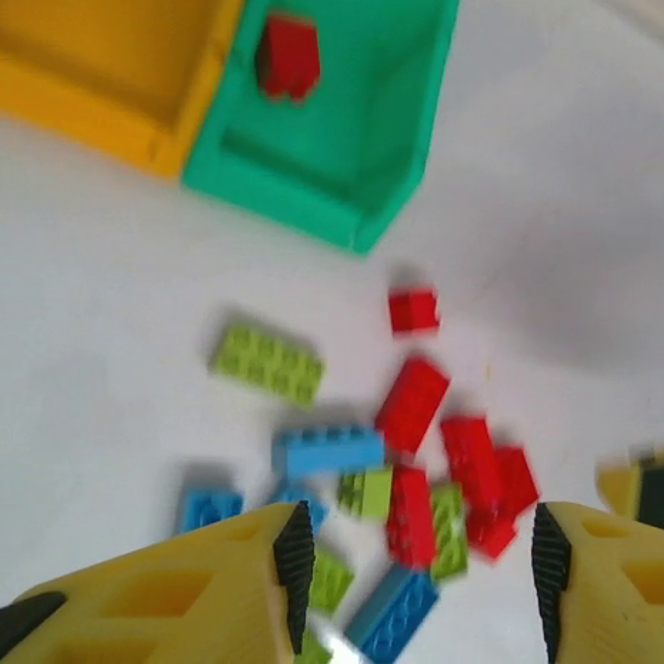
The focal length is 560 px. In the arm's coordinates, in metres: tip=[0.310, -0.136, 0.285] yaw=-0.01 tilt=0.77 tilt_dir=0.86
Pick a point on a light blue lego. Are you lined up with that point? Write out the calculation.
Light blue lego: at (206, 506)
Going straight down, the gripper lands at: (171, 430)
Gap right in the image ≈ 0.016 m
Gap up in the image ≈ -0.042 m
Image right, in the arm's axes = (cos(yaw), sin(yaw)) = (cos(-0.01), sin(-0.01)) = (1.000, -0.010)
Image up, in the arm's axes = (-sin(yaw), cos(yaw)) = (0.010, 1.000)
Move = gap right × image right + gap up × image up = 0.016 × (1.000, -0.010) + (-0.042) × (0.010, 1.000) = (0.016, -0.042) m
Goal = tip + move = (0.310, -0.136) + (0.016, -0.042) = (0.326, -0.178) m
Distance to move = √(0.016² + (-0.042)²) = 0.045 m
Lined up (within 0.02 m)? 0.045 ≥ 0.02, so no
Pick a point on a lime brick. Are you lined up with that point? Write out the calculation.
Lime brick: at (273, 364)
Going straight down, the gripper lands at: (171, 430)
Gap right in the image ≈ 0.054 m
Gap up in the image ≈ 0.038 m
Image right, in the arm's axes = (cos(yaw), sin(yaw)) = (cos(-0.01), sin(-0.01)) = (1.000, -0.010)
Image up, in the arm's axes = (-sin(yaw), cos(yaw)) = (0.010, 1.000)
Move = gap right × image right + gap up × image up = 0.054 × (1.000, -0.010) + 0.038 × (0.010, 1.000) = (0.054, 0.037) m
Goal = tip + move = (0.310, -0.136) + (0.054, 0.037) = (0.364, -0.099) m
Distance to move = √(0.054² + 0.037²) = 0.065 m
Lined up (within 0.02 m)? 0.065 ≥ 0.02, so no
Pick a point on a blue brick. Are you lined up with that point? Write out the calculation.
Blue brick: at (380, 629)
Going straight down, the gripper lands at: (171, 430)
Gap right in the image ≈ 0.126 m
Gap up in the image ≈ -0.132 m
Image right, in the arm's axes = (cos(yaw), sin(yaw)) = (cos(-0.01), sin(-0.01)) = (1.000, -0.010)
Image up, in the arm's axes = (-sin(yaw), cos(yaw)) = (0.010, 1.000)
Move = gap right × image right + gap up × image up = 0.126 × (1.000, -0.010) + (-0.132) × (0.010, 1.000) = (0.125, -0.133) m
Goal = tip + move = (0.310, -0.136) + (0.125, -0.133) = (0.435, -0.269) m
Distance to move = √(0.125² + (-0.133)²) = 0.183 m
Lined up (within 0.02 m)? 0.183 ≥ 0.02, so no
